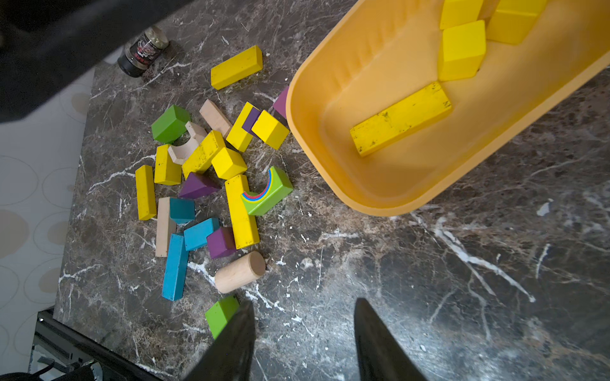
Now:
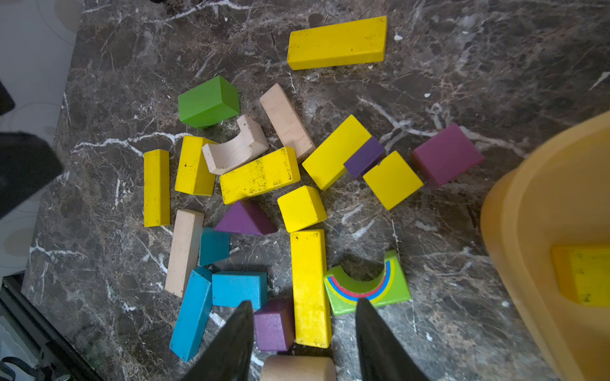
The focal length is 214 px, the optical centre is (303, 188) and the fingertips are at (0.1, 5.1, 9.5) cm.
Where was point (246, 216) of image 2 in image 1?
[199, 182]
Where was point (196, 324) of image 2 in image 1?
[177, 269]
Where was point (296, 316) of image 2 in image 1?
[234, 232]
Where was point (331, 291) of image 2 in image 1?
[246, 201]
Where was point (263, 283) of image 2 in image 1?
[215, 223]
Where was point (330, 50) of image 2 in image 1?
[232, 71]
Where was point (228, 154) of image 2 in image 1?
[185, 150]
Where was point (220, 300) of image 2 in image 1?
[190, 245]
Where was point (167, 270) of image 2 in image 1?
[156, 245]
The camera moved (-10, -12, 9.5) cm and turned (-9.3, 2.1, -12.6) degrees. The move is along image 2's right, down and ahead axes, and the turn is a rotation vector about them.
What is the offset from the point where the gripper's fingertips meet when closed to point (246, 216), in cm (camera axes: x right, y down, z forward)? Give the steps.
In image 1: (199, 182)
Lens distortion: small
With the camera's turn undone = (199, 182) rotated by (9.3, -2.1, 12.6) degrees = (194, 122)
Parallax in y = 122 - 216 = -94 px
Pixels from centre = 122 - 188 = -66 px
Depth = (focal length * move down - pixels from centre * move ahead) / parallax = (214 * (-12) - (-66) * 9.5) / (-94) = (-2568 - (-627)) / (-94) = -1941 / (-94) = 20.6 cm
Right of the camera: about -5.5 cm
Down from the camera: about 2.5 cm
Offset = (right, down, depth) - fingertips = (-5.5, 2.5, 20.6) - (0.1, 5.1, 9.5) = (-5.6, -2.6, 11.1) cm
Would the fingertips close on that exact spot? no
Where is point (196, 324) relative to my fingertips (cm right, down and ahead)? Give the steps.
In image 1: (177, 269)
Lens distortion: small
With the camera's turn undone = (177, 269) rotated by (9.3, -2.1, 12.6) degrees = (160, 204)
Parallax in y = 204 - 324 = -120 px
Pixels from centre = 204 - 188 = 16 px
Depth = (focal length * move down - pixels from centre * move ahead) / parallax = (214 * (-12) - 16 * 9.5) / (-120) = (-2568 - 152) / (-120) = -2720 / (-120) = 22.7 cm
Right of the camera: about -11.4 cm
Down from the camera: about 13.4 cm
Offset = (right, down, depth) - fingertips = (-11.4, 13.4, 22.7) - (0.1, 5.1, 9.5) = (-11.5, 8.3, 13.2) cm
Would the fingertips close on that exact spot? no
